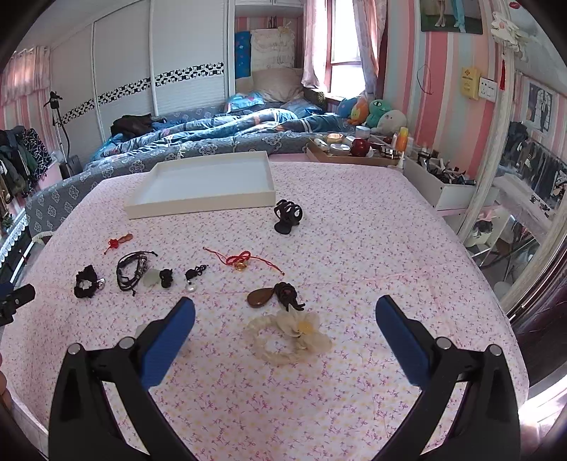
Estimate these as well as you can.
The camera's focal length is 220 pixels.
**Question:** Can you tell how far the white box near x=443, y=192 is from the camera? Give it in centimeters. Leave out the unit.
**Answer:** 55.9

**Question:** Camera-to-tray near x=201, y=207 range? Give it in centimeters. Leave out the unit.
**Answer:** 40.3

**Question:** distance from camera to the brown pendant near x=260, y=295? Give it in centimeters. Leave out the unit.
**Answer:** 26.6

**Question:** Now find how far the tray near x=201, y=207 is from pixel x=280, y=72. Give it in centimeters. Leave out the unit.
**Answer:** 256.6

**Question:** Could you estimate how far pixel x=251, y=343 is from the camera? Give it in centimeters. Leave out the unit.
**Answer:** 22.2

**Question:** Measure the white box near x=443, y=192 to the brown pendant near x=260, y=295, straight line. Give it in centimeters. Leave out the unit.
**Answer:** 65.3

